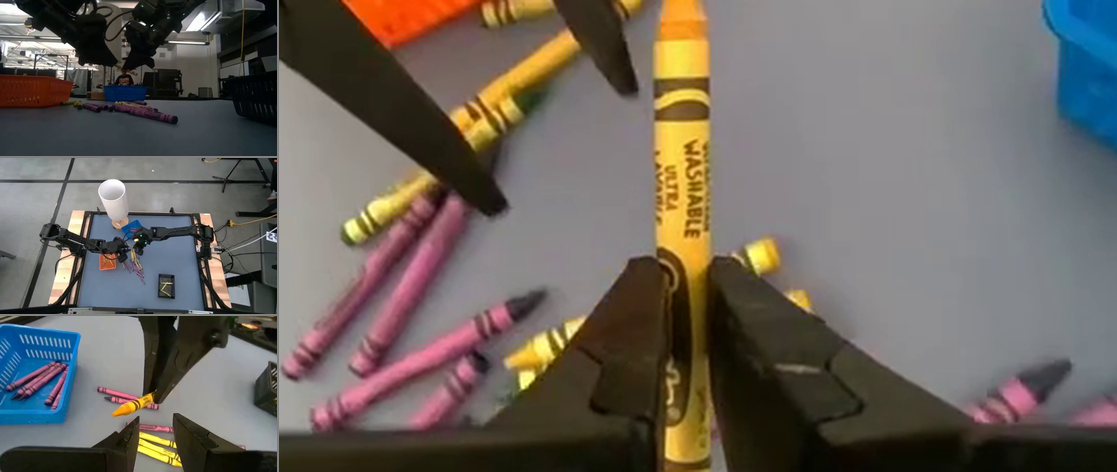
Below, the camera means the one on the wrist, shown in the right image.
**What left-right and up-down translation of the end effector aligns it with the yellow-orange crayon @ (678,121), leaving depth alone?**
3 millimetres left, then 29 millimetres up

